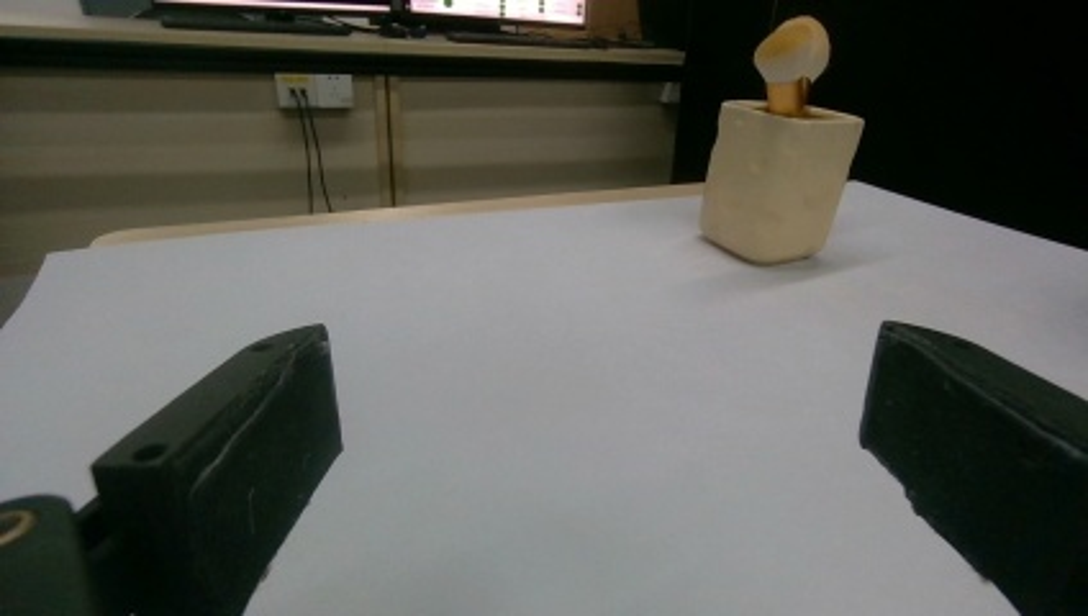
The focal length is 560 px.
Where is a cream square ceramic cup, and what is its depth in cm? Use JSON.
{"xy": [783, 157], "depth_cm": 38.3}
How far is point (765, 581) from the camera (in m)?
0.184
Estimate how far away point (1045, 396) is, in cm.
6.8
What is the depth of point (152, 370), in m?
0.262
